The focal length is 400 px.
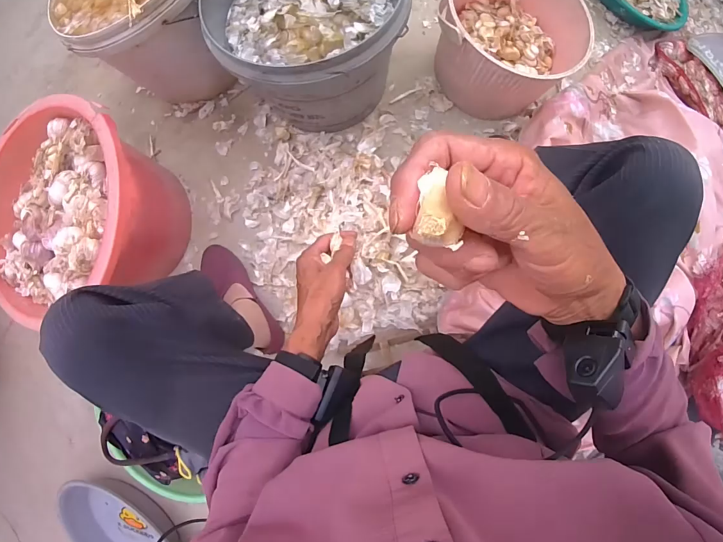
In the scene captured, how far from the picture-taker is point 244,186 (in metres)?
0.731

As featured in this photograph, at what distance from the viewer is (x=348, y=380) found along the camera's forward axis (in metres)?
0.428

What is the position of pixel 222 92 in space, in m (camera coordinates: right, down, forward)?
(-0.290, -0.367, 0.725)

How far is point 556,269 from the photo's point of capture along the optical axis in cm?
15.8

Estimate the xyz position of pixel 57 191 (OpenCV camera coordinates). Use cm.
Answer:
(-47.5, -11.3, 47.4)

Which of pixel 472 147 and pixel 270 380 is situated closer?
pixel 472 147

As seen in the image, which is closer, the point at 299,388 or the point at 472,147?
the point at 472,147

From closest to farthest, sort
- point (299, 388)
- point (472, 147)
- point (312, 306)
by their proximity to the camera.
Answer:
point (472, 147) → point (299, 388) → point (312, 306)

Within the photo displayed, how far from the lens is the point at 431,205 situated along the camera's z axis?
5.87 inches

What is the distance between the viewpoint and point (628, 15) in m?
0.640

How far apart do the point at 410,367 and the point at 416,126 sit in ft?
1.642

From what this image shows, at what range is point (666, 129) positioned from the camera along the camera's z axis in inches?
22.71

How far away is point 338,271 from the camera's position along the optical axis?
1.400 feet

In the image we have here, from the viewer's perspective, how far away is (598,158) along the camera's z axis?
313mm

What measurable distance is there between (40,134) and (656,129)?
113.0 cm

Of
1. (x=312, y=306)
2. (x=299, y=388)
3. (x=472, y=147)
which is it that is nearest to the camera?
(x=472, y=147)

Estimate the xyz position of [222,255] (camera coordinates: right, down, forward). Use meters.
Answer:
(-0.267, -0.026, 0.728)

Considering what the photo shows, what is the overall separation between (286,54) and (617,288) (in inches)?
20.39

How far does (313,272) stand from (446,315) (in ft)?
1.120

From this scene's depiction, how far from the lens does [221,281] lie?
70.7 cm

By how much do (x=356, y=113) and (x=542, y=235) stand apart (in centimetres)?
60.7

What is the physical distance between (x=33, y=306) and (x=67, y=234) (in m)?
0.161

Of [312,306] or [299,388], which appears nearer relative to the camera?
[299,388]
